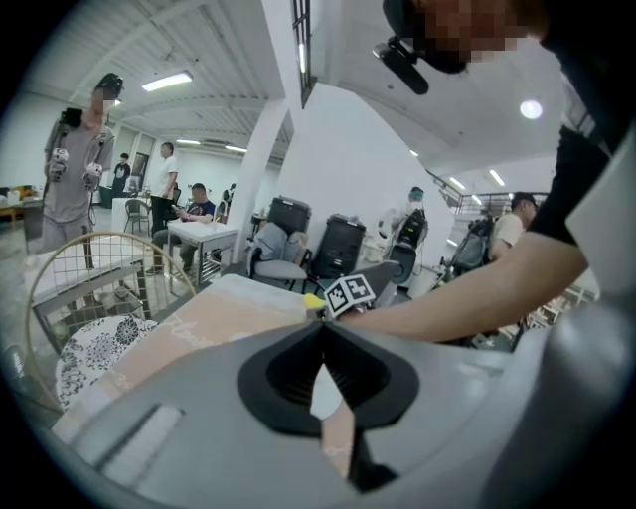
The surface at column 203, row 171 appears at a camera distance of 4269mm.
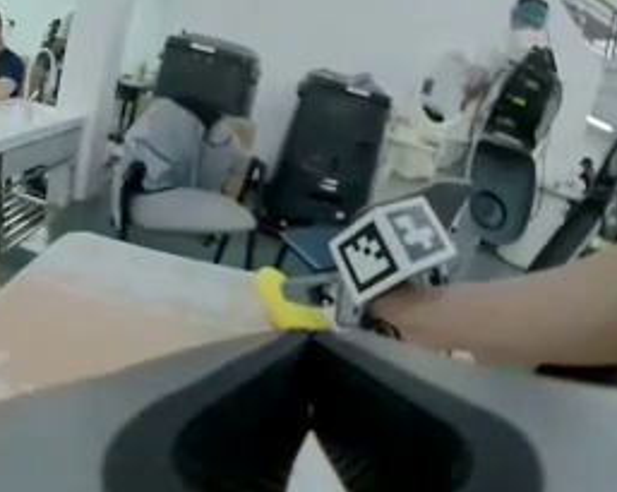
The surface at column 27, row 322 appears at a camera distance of 338mm.
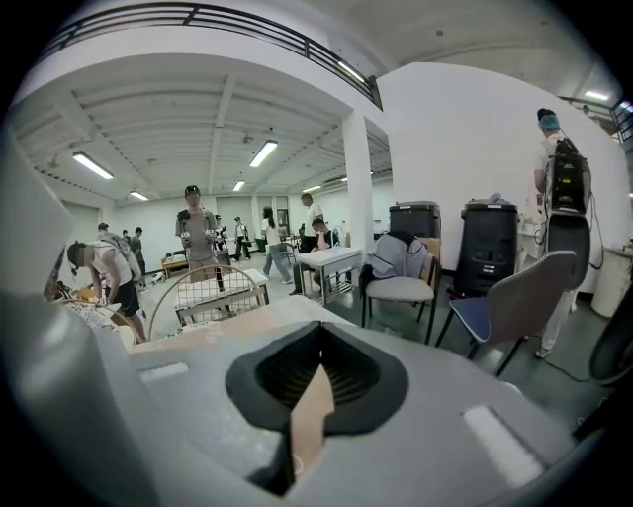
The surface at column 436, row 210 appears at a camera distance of 1340mm.
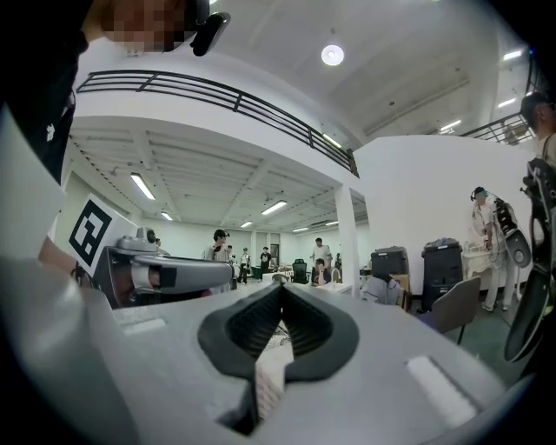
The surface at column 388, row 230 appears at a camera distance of 2170mm.
